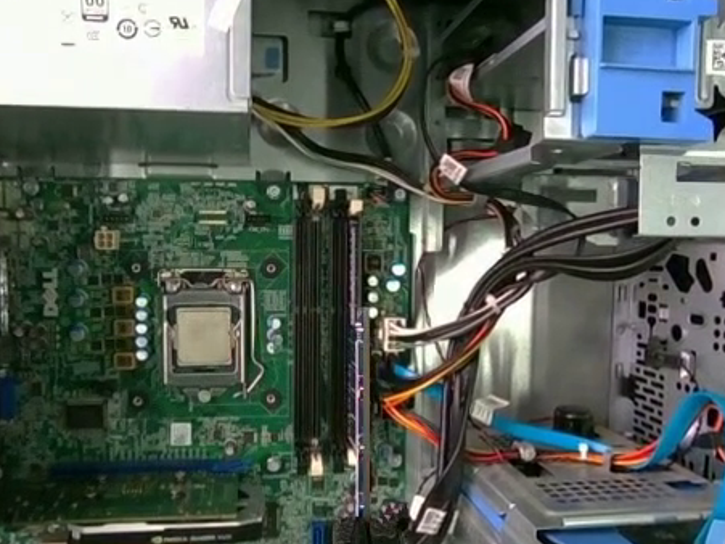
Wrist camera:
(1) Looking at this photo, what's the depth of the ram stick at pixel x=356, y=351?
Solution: Somewhere near 35.1 cm.
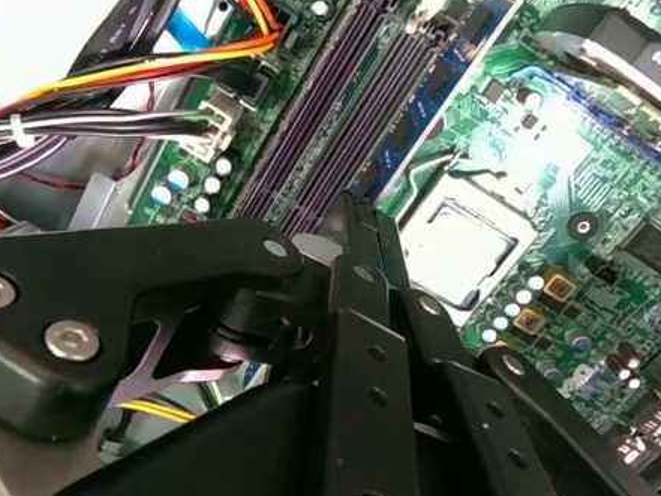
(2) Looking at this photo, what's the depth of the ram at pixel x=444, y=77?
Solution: Somewhere near 21.3 cm.
